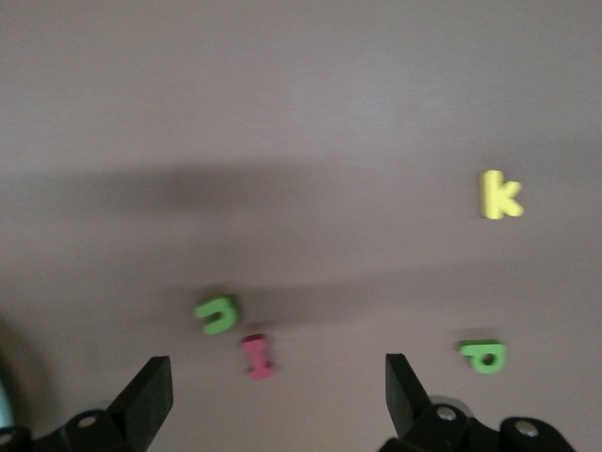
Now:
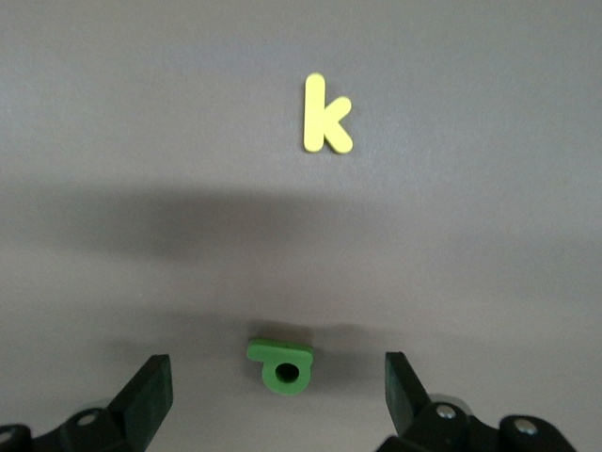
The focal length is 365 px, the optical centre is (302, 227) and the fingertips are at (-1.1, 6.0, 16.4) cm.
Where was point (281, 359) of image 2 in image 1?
[486, 351]
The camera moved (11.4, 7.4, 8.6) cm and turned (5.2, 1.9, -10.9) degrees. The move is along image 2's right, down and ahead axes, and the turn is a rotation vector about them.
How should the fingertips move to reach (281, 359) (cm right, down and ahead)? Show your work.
Same point in image 1: (486, 351)
Lens distortion: small
Without the rotation = (486, 351) rotated by (-5.2, -1.9, 10.9) degrees = (448, 420)
Disparity in x = 448 - 281 = 167 px
Pixels from centre = 448 - 302 = 146 px
Depth = (focal length * move right - pixels from centre * move ahead) / disparity = (365 * 11.4 - 146 * 8.6) / 167 = (4161 - 1255.6) / 167 = 2905.4 / 167 = 17.4 cm
Right of the camera = (x - centre x) * depth / focal length = (281 - 302) * 17.4 / 365 = -1.0 cm
Down from the camera = (y - centre y) * depth / focal length = (359 - 227) * 17.4 / 365 = 6.3 cm
From the fingertips = (right, down, depth) - fingertips = (-1.0, 6.3, 17.4) - (-1.1, 6.0, 16.4) = (0.1, 0.3, 1.0) cm
Would the fingertips close on that exact spot? maybe
